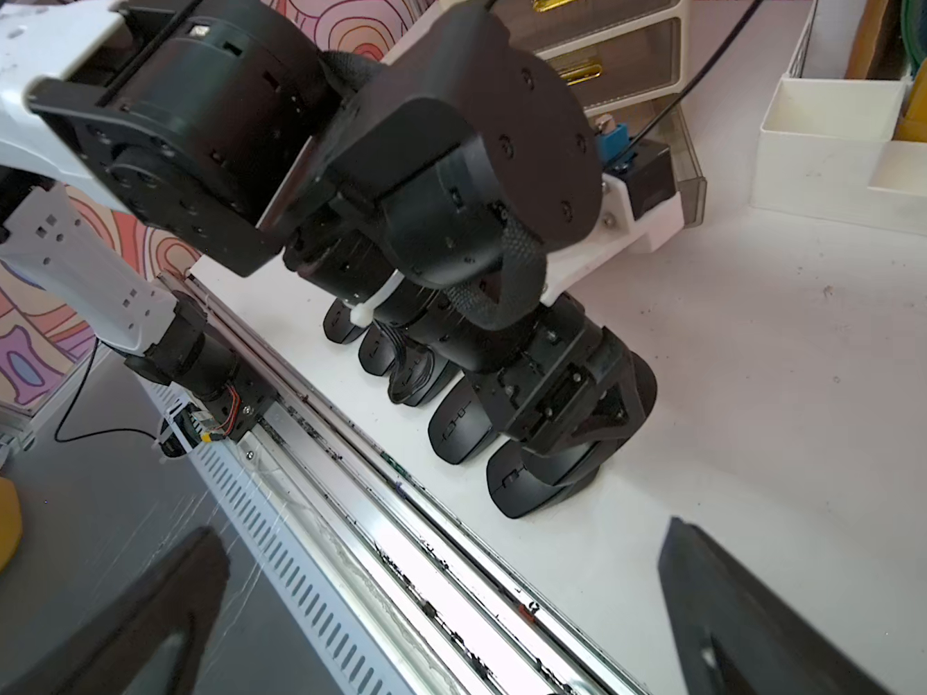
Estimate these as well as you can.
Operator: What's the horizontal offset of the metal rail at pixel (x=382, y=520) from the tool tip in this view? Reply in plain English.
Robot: Roughly 6.6 cm left for the metal rail at pixel (x=382, y=520).
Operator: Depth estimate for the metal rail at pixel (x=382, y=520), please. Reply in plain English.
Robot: Somewhere near 43.3 cm.
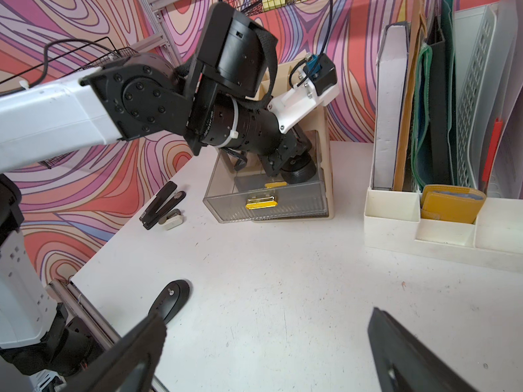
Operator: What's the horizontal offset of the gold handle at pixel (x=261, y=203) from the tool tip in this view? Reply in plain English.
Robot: Roughly 1.6 cm left for the gold handle at pixel (x=261, y=203).
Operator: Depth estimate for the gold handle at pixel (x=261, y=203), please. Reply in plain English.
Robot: Somewhere near 33.5 cm.
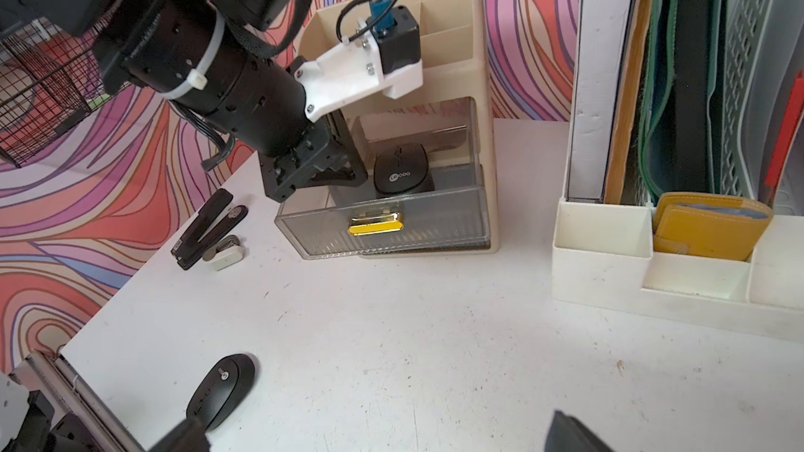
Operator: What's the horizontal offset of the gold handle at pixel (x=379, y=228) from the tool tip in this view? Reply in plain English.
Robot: Roughly 0.5 cm left for the gold handle at pixel (x=379, y=228).
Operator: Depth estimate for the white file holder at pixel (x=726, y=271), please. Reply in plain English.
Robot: Somewhere near 35.9 cm.
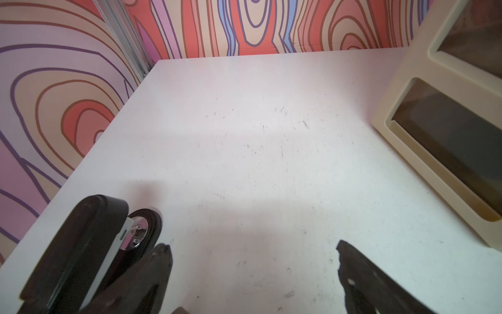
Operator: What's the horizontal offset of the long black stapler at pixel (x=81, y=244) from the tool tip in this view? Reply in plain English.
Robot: Roughly 11.9 cm left for the long black stapler at pixel (x=81, y=244).
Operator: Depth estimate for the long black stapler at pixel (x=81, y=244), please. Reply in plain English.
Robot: Somewhere near 12.2 cm.
